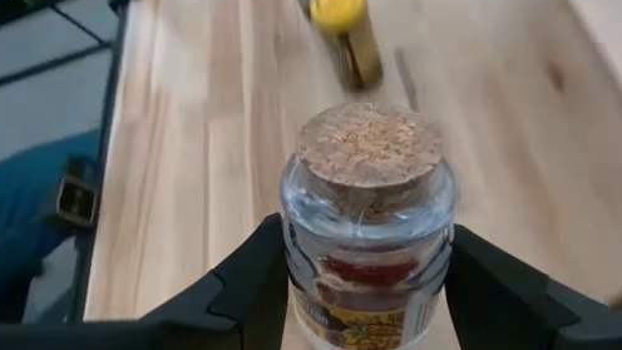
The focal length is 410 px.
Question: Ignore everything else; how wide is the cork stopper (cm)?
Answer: 2.7 centimeters

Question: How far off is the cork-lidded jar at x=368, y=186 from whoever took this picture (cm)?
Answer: 7.3 centimeters

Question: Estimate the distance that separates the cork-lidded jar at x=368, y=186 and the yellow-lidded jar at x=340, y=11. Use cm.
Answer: 29.8 centimeters

